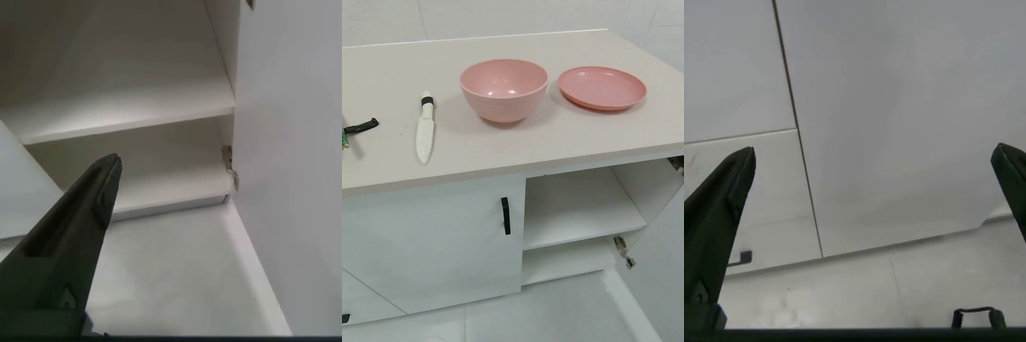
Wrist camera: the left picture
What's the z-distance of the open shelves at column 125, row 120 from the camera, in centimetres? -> 52.8 centimetres
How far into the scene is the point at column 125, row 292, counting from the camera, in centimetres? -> 76.2 centimetres
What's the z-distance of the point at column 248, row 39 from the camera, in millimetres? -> 365 millimetres
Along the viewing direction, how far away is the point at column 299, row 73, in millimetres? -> 268 millimetres
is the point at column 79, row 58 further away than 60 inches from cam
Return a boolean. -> False
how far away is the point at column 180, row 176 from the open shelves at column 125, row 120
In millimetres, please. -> 270 millimetres
